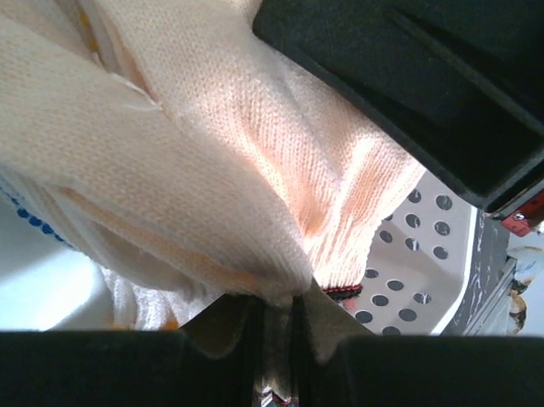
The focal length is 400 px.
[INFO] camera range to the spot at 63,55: 9.0 centimetres
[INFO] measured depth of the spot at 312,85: 12.4 centimetres
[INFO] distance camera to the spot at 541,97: 9.1 centimetres
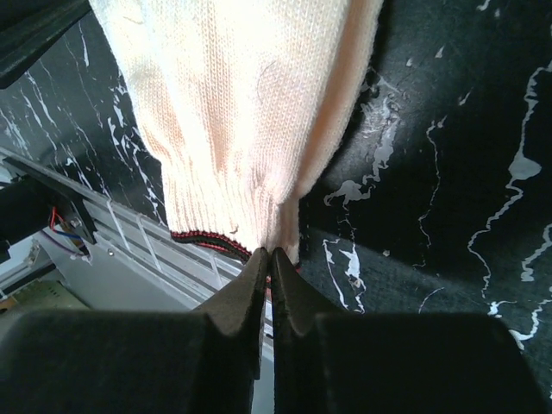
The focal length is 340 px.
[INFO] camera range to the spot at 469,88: 9.1 centimetres
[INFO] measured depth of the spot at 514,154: 9.3 centimetres
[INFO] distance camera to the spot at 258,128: 11.6 centimetres
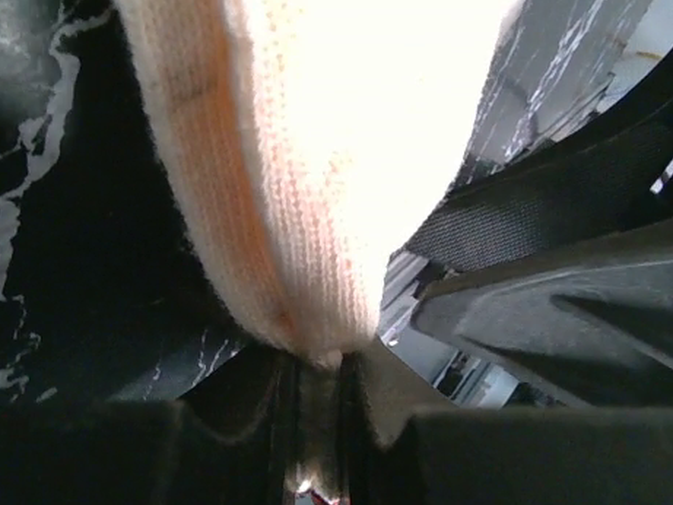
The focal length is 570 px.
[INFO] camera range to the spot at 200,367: 15.3 centimetres
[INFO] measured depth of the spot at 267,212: 8.0 centimetres
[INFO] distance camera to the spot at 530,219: 19.1 centimetres
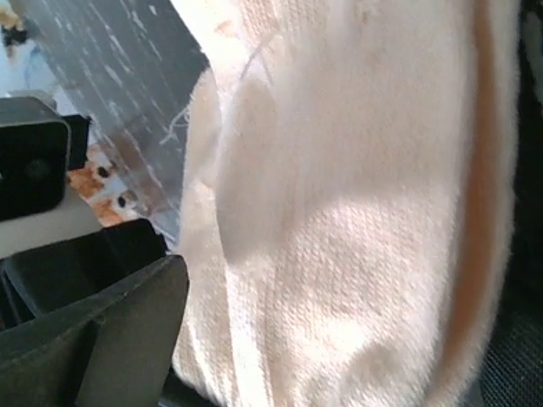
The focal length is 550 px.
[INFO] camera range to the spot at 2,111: 20.7 centimetres
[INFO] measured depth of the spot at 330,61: 10.1 centimetres
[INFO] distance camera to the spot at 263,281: 12.1 centimetres
